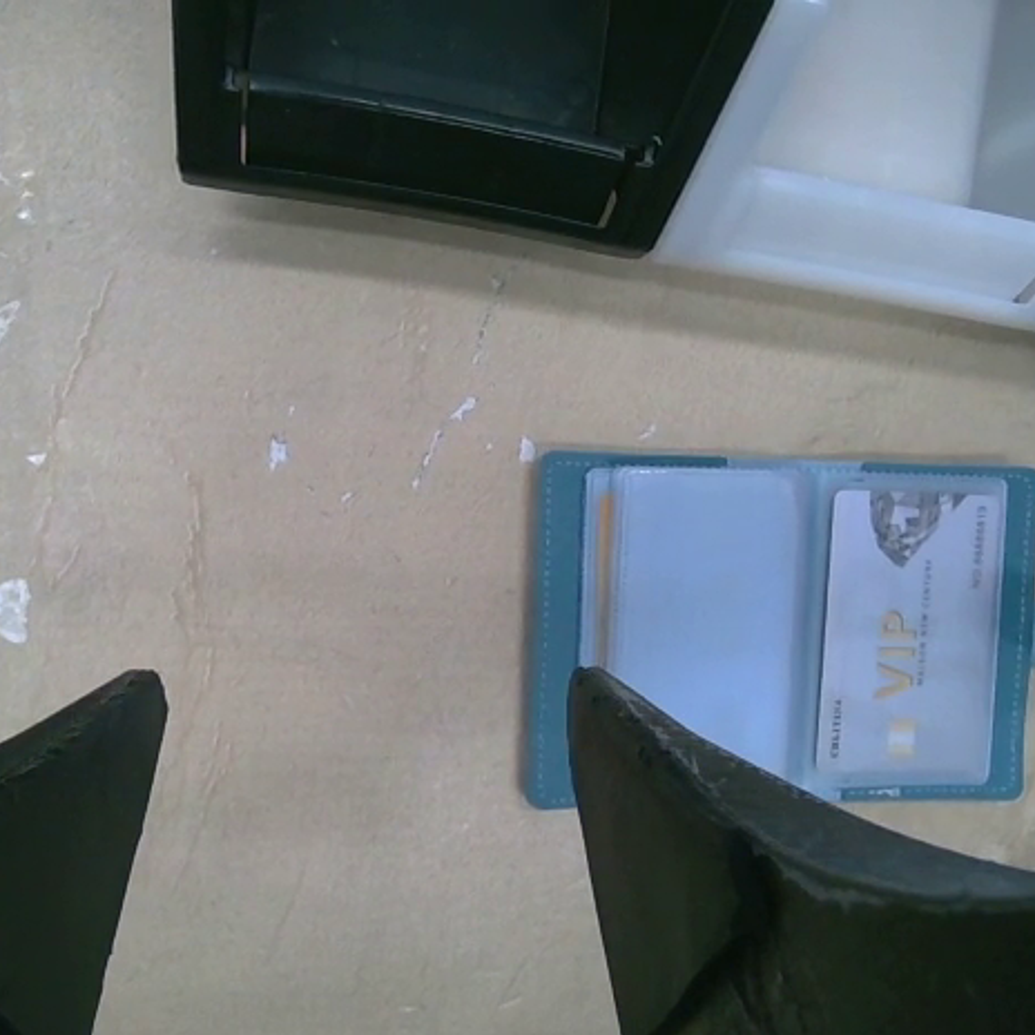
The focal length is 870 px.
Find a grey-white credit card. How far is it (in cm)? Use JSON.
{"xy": [917, 556], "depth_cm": 25.9}
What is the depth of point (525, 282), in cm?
24.8
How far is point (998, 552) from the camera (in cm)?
26.2
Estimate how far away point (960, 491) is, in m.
0.259
